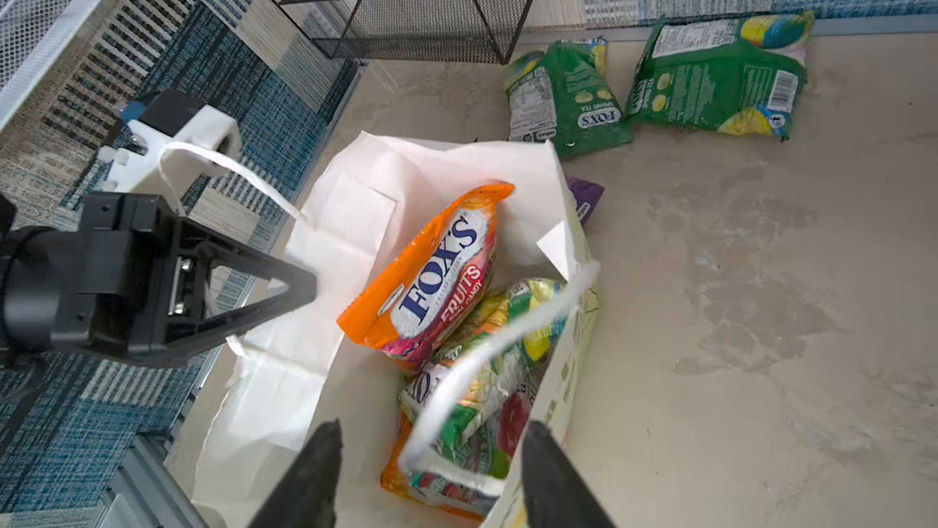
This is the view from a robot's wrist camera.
Operator: With x increasing toward the image's left edge, which of the orange packet located at (413,304) or the green packet located at (718,73) has the larger x?
(A) the green packet (B) the orange packet
Robot: B
Operator: Which horizontal direction in the camera image points from the green packet located at (718,73) toward the orange packet located at (413,304): right or left?
(A) left (B) right
Robot: A
Operator: If a point cloud filter discards everything beyond a cutoff distance, which of the purple packet located at (584,190) or the orange packet located at (413,304) could survive while the other is cut?
(A) the purple packet (B) the orange packet
Robot: B
Operator: If you pan a magnifier downward starting at the photo's top edge, which of the green packet located at (718,73) or the purple packet located at (584,190) does it pass over first?
(A) the green packet (B) the purple packet
Robot: A
Operator: Compared with the orange packet located at (413,304), does the green packet located at (718,73) need the focus ring turned more toward infinity?
(A) yes (B) no
Robot: A
